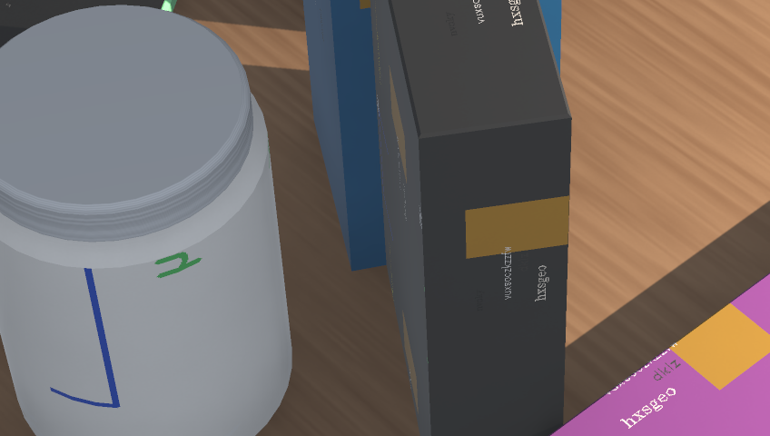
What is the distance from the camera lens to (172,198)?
63.0 centimetres

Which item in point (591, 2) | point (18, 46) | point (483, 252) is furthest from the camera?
point (591, 2)

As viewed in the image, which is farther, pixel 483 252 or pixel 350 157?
pixel 350 157

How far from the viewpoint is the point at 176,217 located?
25.06 inches

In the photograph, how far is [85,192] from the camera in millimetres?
630

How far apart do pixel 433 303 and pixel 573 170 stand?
17.2 cm

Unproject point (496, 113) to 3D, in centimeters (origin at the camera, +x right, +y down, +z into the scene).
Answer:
(2.8, -2.6, 59.0)

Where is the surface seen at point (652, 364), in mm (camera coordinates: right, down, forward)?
(79, 43, 696)

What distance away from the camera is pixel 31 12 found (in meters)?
0.84

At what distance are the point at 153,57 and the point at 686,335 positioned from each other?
0.18 meters

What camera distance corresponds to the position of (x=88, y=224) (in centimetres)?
63.0

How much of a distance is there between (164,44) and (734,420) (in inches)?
7.69

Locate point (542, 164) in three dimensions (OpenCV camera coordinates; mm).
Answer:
(40, -13, 601)

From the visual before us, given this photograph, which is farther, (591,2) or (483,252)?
(591,2)

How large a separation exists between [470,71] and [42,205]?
0.12 m

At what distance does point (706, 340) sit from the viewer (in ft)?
2.30

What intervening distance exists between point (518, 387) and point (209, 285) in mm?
92

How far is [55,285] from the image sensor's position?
647 mm

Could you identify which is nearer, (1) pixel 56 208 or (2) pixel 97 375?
(1) pixel 56 208

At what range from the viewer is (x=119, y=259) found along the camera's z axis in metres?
0.64

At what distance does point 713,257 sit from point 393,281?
0.11 meters

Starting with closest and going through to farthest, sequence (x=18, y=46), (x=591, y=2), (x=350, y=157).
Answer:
(x=18, y=46) → (x=350, y=157) → (x=591, y=2)

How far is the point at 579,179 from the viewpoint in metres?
0.79
